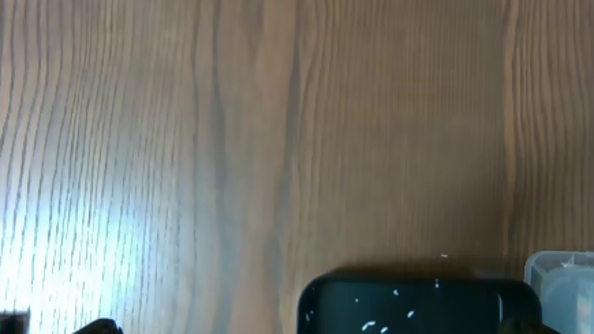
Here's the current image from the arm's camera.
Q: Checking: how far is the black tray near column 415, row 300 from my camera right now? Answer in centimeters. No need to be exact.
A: Around 36 cm.
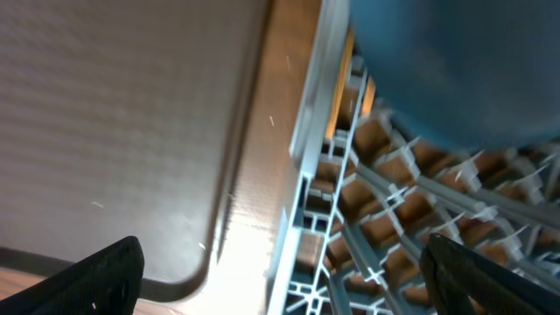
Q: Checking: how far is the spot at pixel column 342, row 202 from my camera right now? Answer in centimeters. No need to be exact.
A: Around 26 cm.
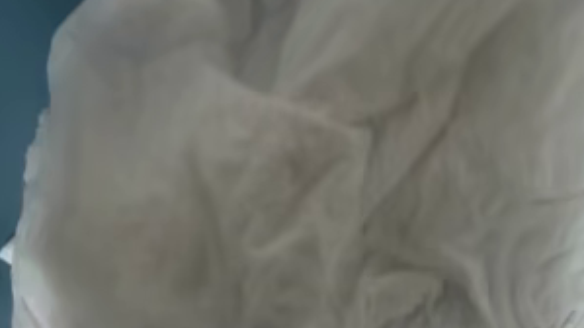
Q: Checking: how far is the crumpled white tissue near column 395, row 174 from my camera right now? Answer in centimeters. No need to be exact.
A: Around 10 cm.
